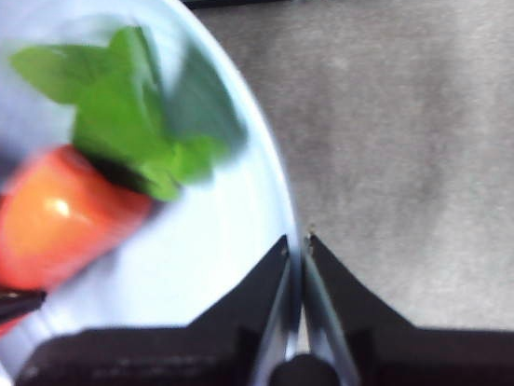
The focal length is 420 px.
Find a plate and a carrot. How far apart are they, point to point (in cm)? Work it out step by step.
Plate: at (194, 250), depth ≈ 17.0 cm
Carrot: at (63, 214), depth ≈ 15.6 cm
Offset across the image ≈ 4.7 cm
Depth offset = 17.0 - 15.6 = 1.4 cm
Straight-line distance = √(offset across the image² + depth offset²) = √(4.7² + 1.4²) = 4.9 cm
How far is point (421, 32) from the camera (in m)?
0.22
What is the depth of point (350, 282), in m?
0.10
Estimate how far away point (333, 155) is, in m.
0.24
